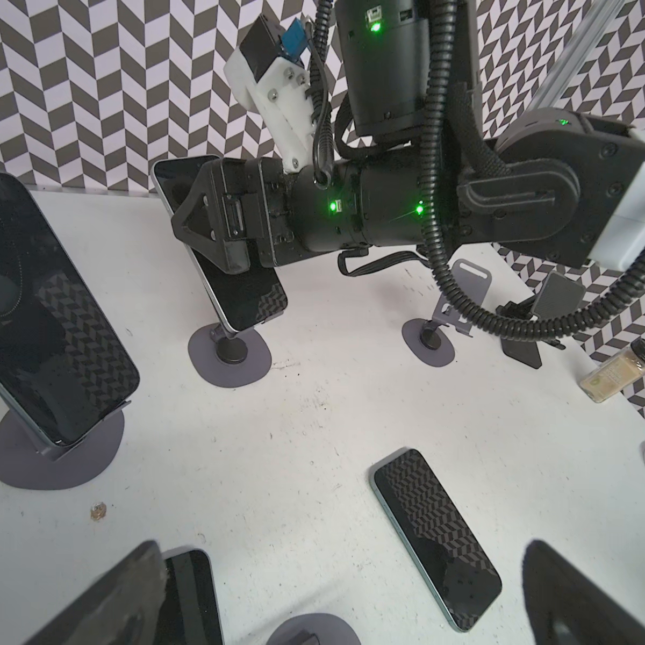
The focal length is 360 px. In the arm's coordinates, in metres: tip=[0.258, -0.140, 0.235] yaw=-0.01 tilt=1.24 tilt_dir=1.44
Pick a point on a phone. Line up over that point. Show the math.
Phone: pixel (445, 549)
Spot straight below the gripper: below the image
Gap right in the image ≈ 0.184 m
Gap up in the image ≈ 0.080 m
Image right, in the arm's axes = (cos(yaw), sin(yaw)) = (cos(-0.01), sin(-0.01)) = (1.000, -0.010)
Image up, in the arm's axes = (-sin(yaw), cos(yaw)) = (0.010, 1.000)
Move = gap right × image right + gap up × image up = 0.184 × (1.000, -0.010) + 0.080 × (0.010, 1.000) = (0.185, 0.078) m
Target = tip + move = (0.258, -0.140) + (0.185, 0.078) = (0.443, -0.062) m
Length of the move = √(0.185² + 0.078²) = 0.201 m
Lined up to begin with (within 0.02 m)? 0.201 ≥ 0.02, so no
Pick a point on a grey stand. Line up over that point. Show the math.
Grey stand: pixel (230, 359)
Spot straight below the gripper: below the image
Gap right in the image ≈ -0.043 m
Gap up in the image ≈ 0.232 m
Image right, in the arm's axes = (cos(yaw), sin(yaw)) = (cos(-0.01), sin(-0.01)) = (1.000, -0.010)
Image up, in the arm's axes = (-sin(yaw), cos(yaw)) = (0.010, 1.000)
Move = gap right × image right + gap up × image up = -0.043 × (1.000, -0.010) + 0.232 × (0.010, 1.000) = (-0.041, 0.232) m
Target = tip + move = (0.258, -0.140) + (-0.041, 0.232) = (0.217, 0.092) m
Length of the move = √((-0.041)² + 0.232²) = 0.236 m
Lined up to begin with (within 0.02 m)? 0.236 ≥ 0.02, so no
